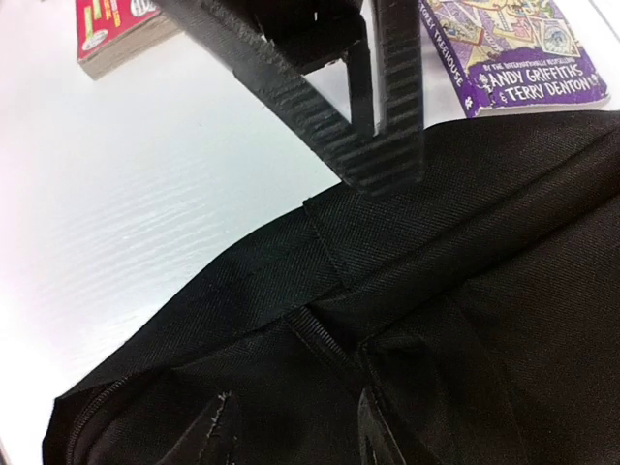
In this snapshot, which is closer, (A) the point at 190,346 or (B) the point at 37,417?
(A) the point at 190,346

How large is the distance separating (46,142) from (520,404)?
33.1cm

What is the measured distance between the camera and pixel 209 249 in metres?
0.180

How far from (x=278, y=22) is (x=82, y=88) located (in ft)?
0.584

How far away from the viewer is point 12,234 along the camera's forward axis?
184 mm

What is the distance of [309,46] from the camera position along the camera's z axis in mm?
133

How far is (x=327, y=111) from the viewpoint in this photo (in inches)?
2.64

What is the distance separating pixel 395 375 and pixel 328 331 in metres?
0.036

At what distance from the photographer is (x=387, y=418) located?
70mm

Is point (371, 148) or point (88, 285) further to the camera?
point (88, 285)

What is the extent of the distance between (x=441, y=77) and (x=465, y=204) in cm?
13.1

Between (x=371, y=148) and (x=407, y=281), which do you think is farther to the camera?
(x=407, y=281)

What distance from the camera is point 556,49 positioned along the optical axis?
0.574ft

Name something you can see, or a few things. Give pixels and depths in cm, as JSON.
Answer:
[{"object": "black fabric", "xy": [484, 291], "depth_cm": 12.2}, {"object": "webbing strap", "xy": [329, 339], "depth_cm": 12.6}]

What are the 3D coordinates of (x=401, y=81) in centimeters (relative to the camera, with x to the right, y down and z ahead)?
(2.1, -3.2, 6.4)

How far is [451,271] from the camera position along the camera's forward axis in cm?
11.9

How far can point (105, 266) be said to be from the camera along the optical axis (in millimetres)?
179

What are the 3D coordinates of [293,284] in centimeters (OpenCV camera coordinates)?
(-0.4, 1.8, 11.8)
